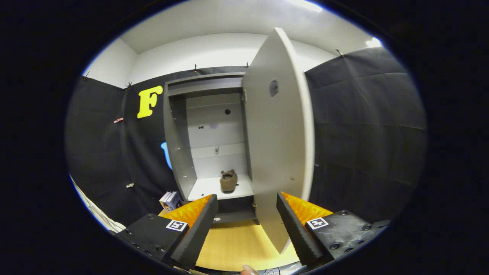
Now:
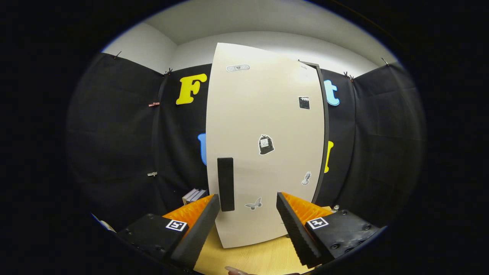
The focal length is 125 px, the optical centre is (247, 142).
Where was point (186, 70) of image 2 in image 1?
[144, 83]
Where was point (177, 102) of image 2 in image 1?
[138, 116]
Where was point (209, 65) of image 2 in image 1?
[165, 76]
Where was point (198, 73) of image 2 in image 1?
[154, 85]
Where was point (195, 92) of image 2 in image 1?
[152, 105]
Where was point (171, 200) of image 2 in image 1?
[152, 206]
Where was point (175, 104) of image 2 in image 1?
[137, 118]
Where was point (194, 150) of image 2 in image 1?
[160, 158]
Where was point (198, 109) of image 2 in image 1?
[157, 121]
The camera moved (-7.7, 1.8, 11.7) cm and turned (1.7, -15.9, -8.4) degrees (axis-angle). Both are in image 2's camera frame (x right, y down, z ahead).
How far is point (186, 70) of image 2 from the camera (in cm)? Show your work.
Same point in image 1: (144, 83)
Lens distortion: too large to triangulate
Estimated depth ≈ 82.0 cm
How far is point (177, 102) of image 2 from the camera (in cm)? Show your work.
Same point in image 1: (138, 116)
Lens distortion: too large to triangulate
Estimated depth ≈ 84.5 cm
